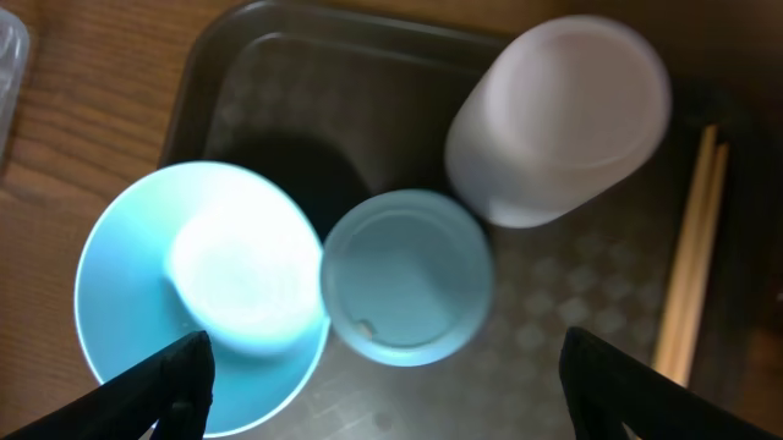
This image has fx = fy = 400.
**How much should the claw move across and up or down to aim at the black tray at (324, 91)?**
For the TCP to aim directly at the black tray, the required in-plane correction is 3.6 cm to the left and 4.4 cm up.

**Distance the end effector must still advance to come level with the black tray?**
Measured along the approach axis, the fingertips are short of the black tray by 15.8 cm.

